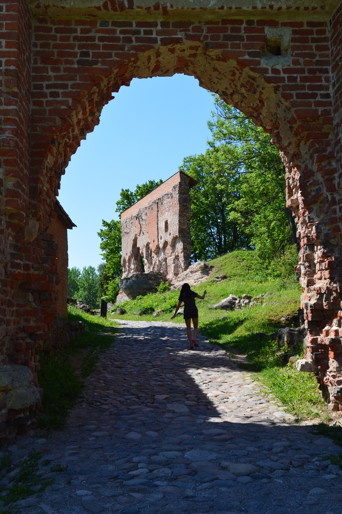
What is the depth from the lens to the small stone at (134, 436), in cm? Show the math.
Opposite edges: (126, 434), (141, 438)
Real size parallel to the image plane ~ 17.5 cm
Size in the image = sqrt((141 - 126)**2 + (438 - 434)**2) = 16 px
Focal length ~ 440 px
Distance = focal length * real size / size in the image = 440 * 17.5 / 16 = 481.2 cm
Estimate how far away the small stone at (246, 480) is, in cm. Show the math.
Opposite edges: (236, 480), (254, 480)
Real size parallel to the image plane ~ 15.2 cm
Size in the image = 254 - 236 = 18 px
Distance = focal length * real size / size in the image = 440 * 15.2 / 18 = 371.6 cm
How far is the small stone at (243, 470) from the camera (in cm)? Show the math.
Opposite edges: (227, 469), (259, 469)
Real size parallel to the image plane ~ 28.8 cm
Size in the image = 259 - 227 = 32 px
Distance = focal length * real size / size in the image = 440 * 28.8 / 32 = 396.0 cm
